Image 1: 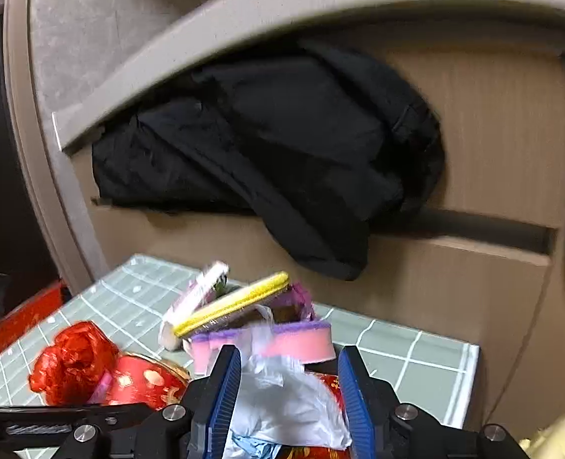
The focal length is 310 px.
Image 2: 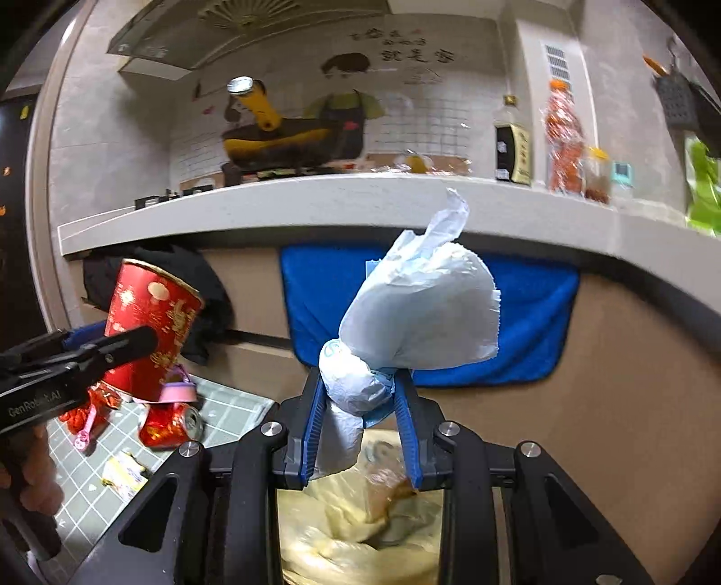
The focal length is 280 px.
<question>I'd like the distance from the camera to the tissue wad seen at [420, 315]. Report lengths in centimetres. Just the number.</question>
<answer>9.8</answer>
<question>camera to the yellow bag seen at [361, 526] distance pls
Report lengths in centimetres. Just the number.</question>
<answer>25.9</answer>
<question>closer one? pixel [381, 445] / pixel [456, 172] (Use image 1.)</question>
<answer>pixel [381, 445]</answer>
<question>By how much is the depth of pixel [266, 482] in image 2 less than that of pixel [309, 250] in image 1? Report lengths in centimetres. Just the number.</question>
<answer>23.3</answer>
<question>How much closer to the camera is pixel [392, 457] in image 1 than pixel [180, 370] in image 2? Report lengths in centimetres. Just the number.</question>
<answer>35.2</answer>
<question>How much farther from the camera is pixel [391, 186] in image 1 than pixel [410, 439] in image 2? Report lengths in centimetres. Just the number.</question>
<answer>13.8</answer>
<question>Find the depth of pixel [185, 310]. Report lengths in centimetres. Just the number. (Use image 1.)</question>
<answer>29.7</answer>
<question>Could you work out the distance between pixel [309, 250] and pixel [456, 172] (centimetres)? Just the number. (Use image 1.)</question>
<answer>15.1</answer>
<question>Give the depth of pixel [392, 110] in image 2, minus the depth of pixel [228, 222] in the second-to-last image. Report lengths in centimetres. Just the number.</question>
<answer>31.5</answer>
